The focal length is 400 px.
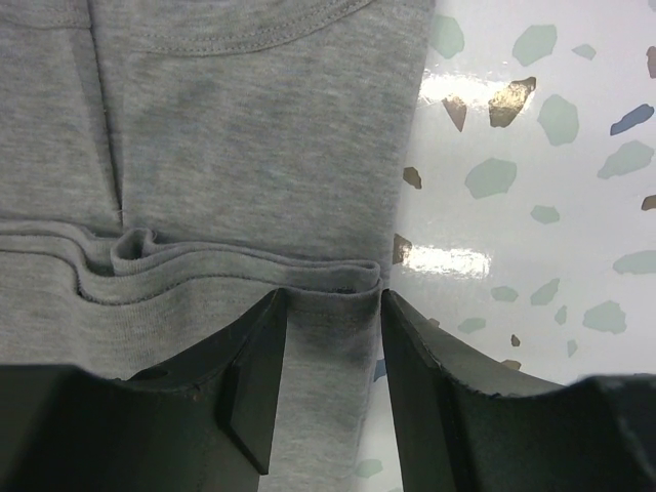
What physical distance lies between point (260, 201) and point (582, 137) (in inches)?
4.79

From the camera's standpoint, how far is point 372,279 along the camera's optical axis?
152mm

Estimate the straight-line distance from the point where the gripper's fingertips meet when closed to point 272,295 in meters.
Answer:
0.025

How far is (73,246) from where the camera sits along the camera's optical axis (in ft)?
0.471

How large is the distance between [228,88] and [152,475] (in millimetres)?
120

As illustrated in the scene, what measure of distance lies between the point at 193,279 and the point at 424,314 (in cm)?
9.4

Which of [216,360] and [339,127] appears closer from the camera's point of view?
[216,360]

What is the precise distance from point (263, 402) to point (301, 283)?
0.179 feet

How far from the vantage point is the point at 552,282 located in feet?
0.544

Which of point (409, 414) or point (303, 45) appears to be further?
point (303, 45)

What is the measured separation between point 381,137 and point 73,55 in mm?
106

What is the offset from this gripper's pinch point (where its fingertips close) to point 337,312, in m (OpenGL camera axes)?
(0.002, -0.004, -0.002)

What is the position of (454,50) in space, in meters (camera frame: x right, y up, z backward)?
(0.041, 0.070, -0.139)

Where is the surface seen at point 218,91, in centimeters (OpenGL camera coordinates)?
(-4.0, 5.5, -13.6)

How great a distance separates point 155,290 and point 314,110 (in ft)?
0.274

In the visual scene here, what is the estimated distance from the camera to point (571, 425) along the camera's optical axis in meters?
0.036

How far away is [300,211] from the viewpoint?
0.150m

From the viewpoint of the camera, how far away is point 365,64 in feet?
0.440

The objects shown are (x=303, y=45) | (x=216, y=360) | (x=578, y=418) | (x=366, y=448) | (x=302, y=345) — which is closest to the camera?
(x=578, y=418)

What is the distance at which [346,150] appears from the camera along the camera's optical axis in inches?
5.60

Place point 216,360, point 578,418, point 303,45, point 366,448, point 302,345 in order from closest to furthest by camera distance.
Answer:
point 578,418 < point 216,360 < point 303,45 < point 302,345 < point 366,448

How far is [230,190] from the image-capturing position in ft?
0.480

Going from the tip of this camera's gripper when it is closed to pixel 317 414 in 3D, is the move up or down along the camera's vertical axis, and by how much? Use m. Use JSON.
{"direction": "down", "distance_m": 0.052}

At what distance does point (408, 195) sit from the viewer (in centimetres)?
15.5

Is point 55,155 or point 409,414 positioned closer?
point 409,414

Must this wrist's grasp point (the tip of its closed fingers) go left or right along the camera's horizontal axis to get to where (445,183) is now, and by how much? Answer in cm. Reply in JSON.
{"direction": "right", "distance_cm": 4.3}

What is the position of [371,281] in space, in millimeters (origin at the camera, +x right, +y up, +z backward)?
(13, -11, -152)
